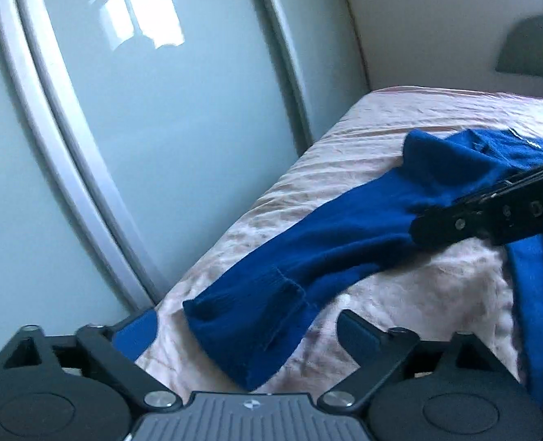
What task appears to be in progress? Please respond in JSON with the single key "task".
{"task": "manipulating a blue piece of fabric on a sheet-covered surface"}

How far does the camera sit from the point @ (255, 325) (inches)?
roughly 6.7 inches

how far apart the surface at (483, 279) and the point @ (255, 325)
(Unit: inches)
roughly 6.2 inches

Can you measure the pink bedsheet @ (336, 162) to the point @ (173, 149) (inches)?
roughly 15.0 inches

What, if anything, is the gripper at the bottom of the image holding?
The gripper does not appear to be holding anything.

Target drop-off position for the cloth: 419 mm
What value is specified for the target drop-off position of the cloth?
The specified target drop-off position is 419 mm.

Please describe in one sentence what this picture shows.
The picture shows a blue piece of fabric lying on a pale, wrinkled sheet beside glossy grey panels, with black and blue robotic gripper parts in the foreground.

